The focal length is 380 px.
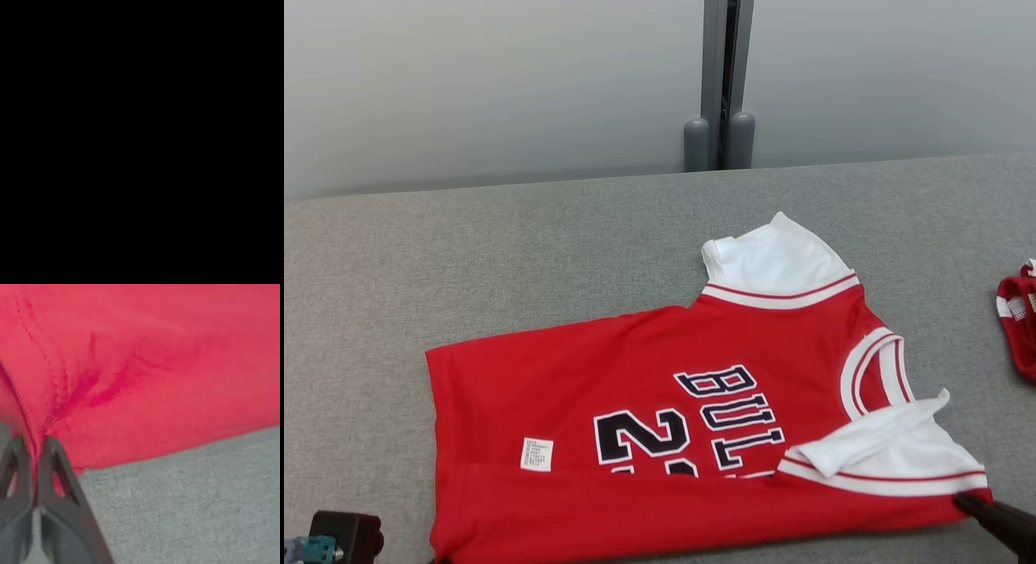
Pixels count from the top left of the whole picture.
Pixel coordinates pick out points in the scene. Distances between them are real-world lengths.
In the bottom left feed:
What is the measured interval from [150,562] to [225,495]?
4.5 cm

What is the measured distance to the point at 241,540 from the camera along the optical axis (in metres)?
0.184

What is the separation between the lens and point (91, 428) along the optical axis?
13.7 cm

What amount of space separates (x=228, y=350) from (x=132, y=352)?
0.046 meters

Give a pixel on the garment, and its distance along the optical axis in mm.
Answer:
[168,333], 154 mm

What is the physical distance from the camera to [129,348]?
0.473 feet

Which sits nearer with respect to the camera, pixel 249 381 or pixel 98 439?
pixel 98 439

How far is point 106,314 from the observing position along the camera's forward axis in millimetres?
143

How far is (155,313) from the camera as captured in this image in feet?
0.514

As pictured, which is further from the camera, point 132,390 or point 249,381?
point 249,381

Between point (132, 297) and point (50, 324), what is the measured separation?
0.042 meters

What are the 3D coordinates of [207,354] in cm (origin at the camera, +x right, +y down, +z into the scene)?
(2.7, -2.9, 16.6)

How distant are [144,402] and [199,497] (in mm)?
53

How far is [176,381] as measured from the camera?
0.520ft

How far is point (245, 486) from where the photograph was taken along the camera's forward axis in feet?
0.616

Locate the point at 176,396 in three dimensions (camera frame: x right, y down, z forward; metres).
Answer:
(0.014, -0.011, 0.157)

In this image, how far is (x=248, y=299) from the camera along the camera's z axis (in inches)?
7.09
